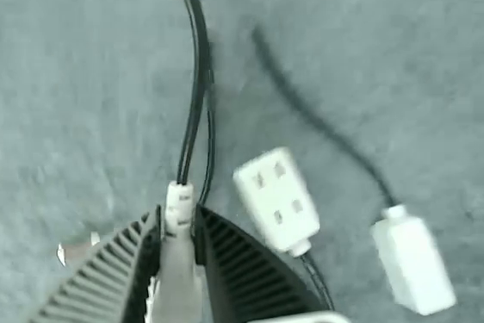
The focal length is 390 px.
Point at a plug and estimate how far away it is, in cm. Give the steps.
Location: (270, 183)
Edge pixels: (256, 157), (305, 251)
Span in the image = sqrt((305 - 256)^2 + (251 - 157)^2) = 106 px
Real span: about 5.7 cm
Depth = focal length * real span / span in the image = 390 * 5.7 / 106 = 21.0 cm
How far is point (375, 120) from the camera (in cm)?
24.0
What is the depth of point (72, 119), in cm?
21.6
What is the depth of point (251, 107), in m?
0.230
